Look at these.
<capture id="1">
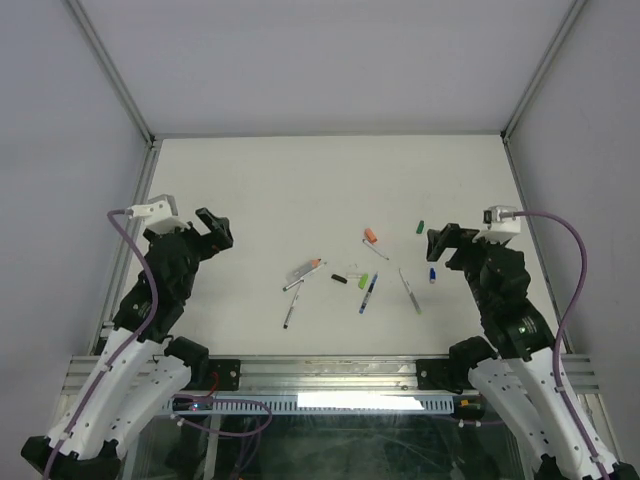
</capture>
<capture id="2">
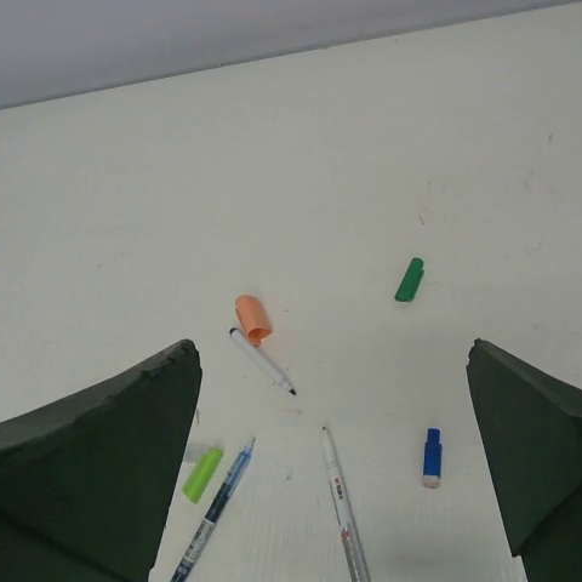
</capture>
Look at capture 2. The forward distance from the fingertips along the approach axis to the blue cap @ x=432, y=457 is 4.0 cm.
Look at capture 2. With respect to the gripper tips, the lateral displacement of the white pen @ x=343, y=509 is 0.5 cm right.
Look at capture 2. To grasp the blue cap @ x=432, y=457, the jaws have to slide right.
